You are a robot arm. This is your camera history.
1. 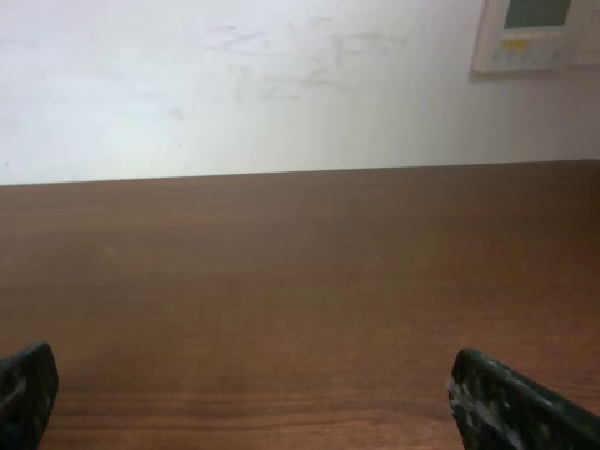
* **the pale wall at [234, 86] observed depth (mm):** 557
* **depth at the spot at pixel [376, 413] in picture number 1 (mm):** 279
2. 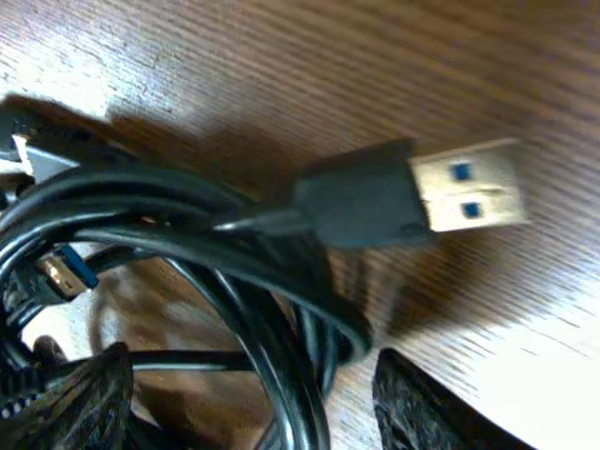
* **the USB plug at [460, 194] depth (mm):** 57
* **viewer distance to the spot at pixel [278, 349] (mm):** 86
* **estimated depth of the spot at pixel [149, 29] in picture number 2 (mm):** 90
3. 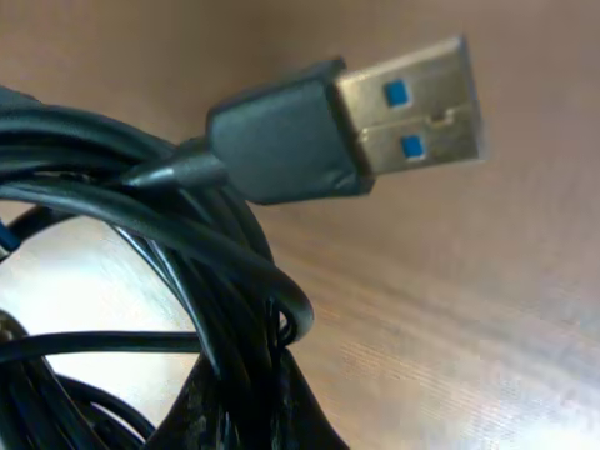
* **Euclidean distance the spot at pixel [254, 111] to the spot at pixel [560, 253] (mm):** 202
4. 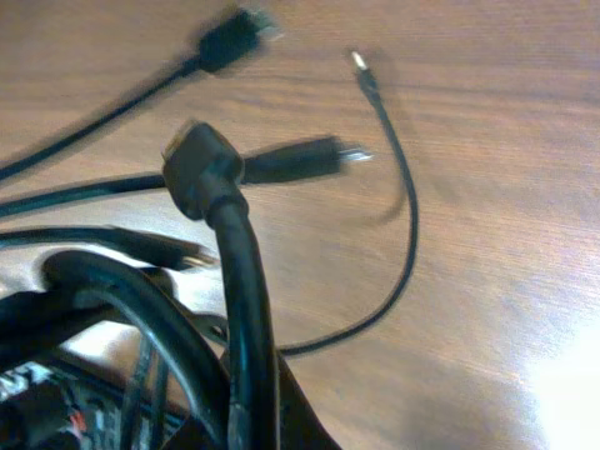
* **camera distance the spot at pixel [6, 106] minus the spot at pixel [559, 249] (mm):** 203
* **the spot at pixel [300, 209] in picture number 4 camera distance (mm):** 345
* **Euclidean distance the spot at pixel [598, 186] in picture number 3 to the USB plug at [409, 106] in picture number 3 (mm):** 192
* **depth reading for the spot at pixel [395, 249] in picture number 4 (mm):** 320
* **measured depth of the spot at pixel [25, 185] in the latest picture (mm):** 487
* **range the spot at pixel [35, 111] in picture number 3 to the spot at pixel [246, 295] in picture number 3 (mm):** 58
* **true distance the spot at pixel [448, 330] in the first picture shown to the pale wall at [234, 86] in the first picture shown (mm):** 408
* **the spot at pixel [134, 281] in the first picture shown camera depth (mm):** 389
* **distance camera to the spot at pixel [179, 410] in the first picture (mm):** 271
